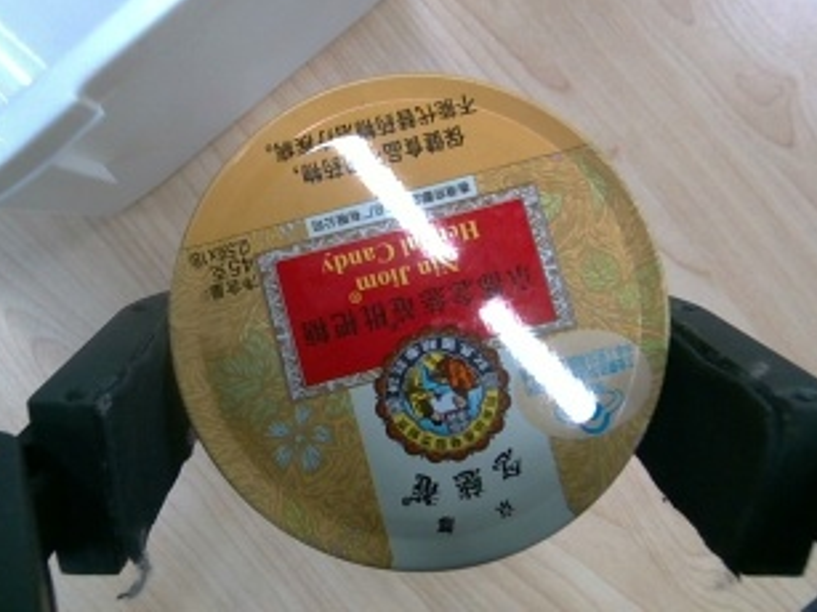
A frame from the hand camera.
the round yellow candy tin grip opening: 6.3 cm
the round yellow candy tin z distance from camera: 7.3 cm
